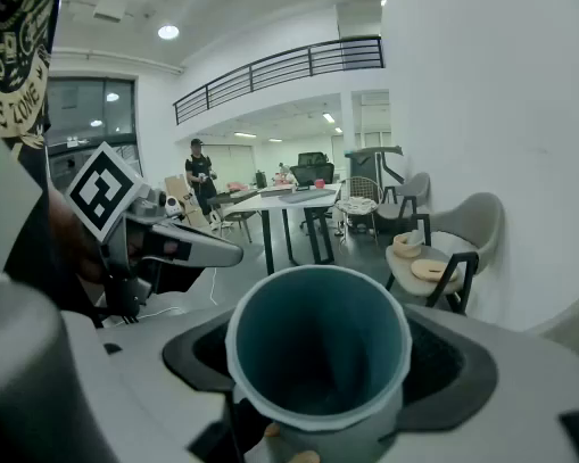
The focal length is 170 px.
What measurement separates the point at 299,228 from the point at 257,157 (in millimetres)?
4671

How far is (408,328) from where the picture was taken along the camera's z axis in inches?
2.12

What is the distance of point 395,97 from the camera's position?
198.6cm

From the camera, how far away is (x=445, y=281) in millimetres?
469

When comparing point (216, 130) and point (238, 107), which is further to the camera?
point (216, 130)

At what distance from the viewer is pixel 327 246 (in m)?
1.52

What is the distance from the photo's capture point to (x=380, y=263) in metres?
1.43

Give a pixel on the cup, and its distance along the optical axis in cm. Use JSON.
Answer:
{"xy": [317, 346], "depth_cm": 10.8}

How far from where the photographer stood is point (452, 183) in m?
0.81

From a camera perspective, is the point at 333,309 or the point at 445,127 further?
the point at 445,127

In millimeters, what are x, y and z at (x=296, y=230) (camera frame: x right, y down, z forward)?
(99, -17, 2554)

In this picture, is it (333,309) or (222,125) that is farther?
(222,125)

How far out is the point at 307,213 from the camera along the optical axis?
107.2cm

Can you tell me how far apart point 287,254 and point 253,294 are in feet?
6.16

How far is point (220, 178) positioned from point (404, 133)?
19.564ft

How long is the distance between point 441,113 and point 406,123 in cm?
109.1

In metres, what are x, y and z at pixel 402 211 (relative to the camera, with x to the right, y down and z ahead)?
(0.931, -0.168, 1.231)

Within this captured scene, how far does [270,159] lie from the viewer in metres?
6.01
